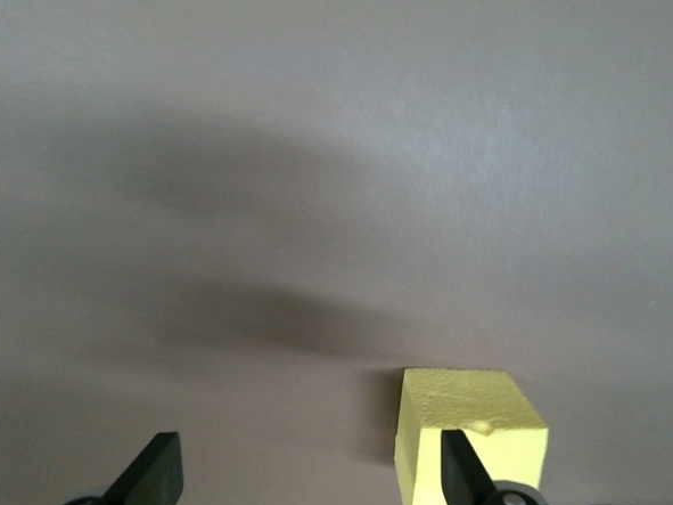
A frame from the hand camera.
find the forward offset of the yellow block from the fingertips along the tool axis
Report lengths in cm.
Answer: 5.2
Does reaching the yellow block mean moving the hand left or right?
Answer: right
